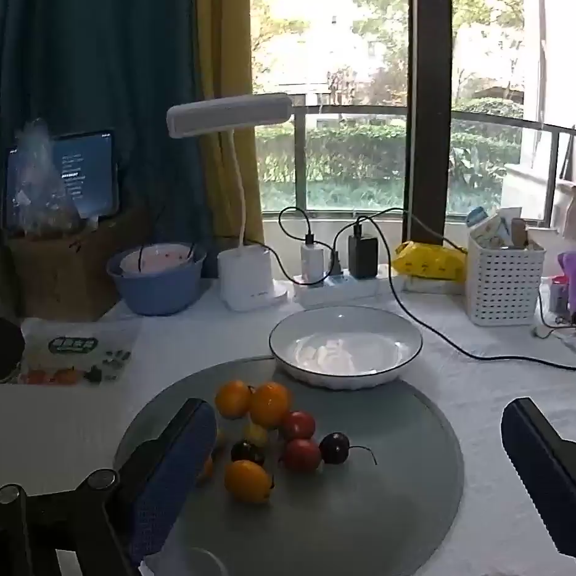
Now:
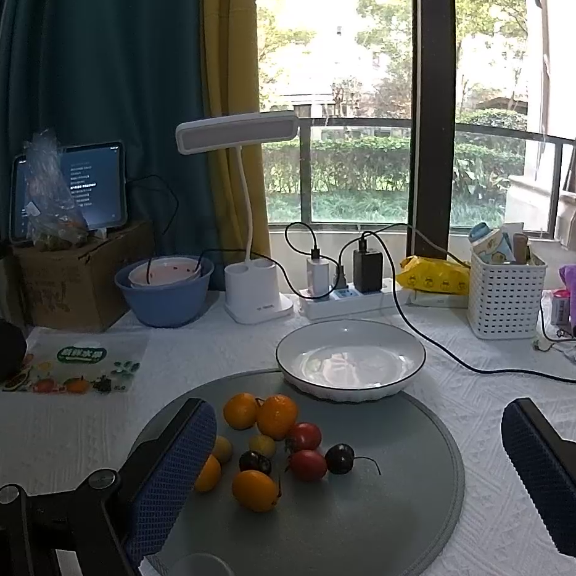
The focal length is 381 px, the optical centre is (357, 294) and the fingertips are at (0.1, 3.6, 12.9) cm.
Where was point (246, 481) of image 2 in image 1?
[239, 473]
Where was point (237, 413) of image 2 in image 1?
[229, 401]
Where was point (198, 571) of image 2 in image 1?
[191, 567]
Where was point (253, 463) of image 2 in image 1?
[245, 453]
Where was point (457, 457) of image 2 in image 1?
[456, 447]
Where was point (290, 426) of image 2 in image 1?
[284, 414]
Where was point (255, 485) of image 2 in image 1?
[247, 477]
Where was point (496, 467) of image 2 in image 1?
[497, 457]
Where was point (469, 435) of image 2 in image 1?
[467, 424]
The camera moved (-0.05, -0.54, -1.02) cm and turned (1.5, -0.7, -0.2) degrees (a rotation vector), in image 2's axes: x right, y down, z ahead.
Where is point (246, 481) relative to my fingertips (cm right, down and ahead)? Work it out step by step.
Match in image 1: (239, 473)
Lens distortion: too large to triangulate
Depth by eye ≈ 25.8 cm
Right of the camera ≈ -8.5 cm
Down from the camera ≈ 14.4 cm
Offset = (right, down, depth) - fingertips = (-8.5, 14.4, 25.8) - (0.1, 3.6, 12.9) = (-8.6, 10.8, 12.9) cm
If I closed now, would that point be between the fingertips? no
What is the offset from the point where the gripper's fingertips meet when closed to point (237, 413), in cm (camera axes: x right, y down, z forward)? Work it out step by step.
Match in image 1: (229, 401)
Lens distortion: too large to triangulate
Depth by eye ≈ 33.9 cm
Right of the camera ≈ -11.4 cm
Down from the camera ≈ 11.4 cm
Offset = (right, down, depth) - fingertips = (-11.4, 11.4, 33.9) - (0.1, 3.6, 12.9) = (-11.5, 7.8, 21.0) cm
If I closed now, would that point be between the fingertips? no
